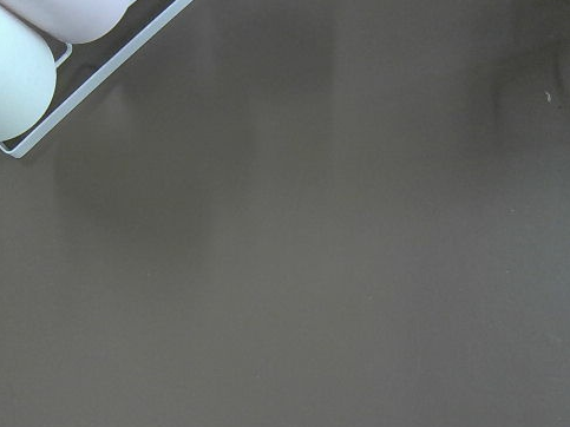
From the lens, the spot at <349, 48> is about 409mm away.
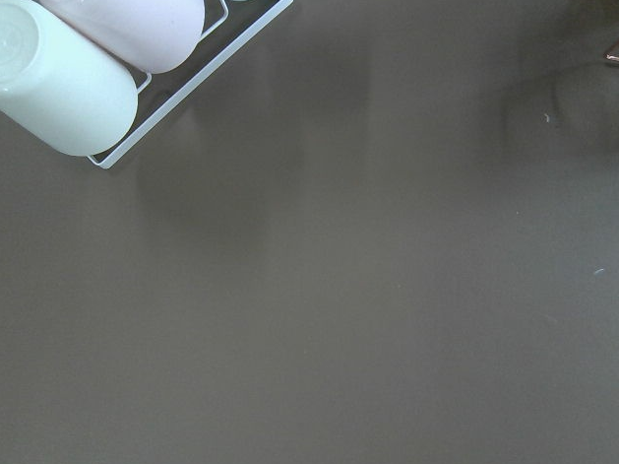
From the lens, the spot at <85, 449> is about 397mm away.
